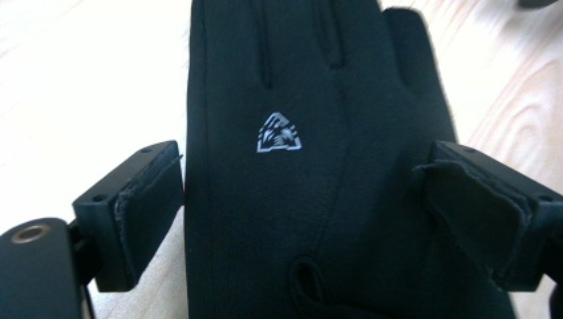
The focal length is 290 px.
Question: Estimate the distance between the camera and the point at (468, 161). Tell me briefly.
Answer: I'd say 8.1 cm.

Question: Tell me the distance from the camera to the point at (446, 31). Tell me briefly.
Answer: Looks like 16.2 cm.

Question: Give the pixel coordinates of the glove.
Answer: (312, 165)

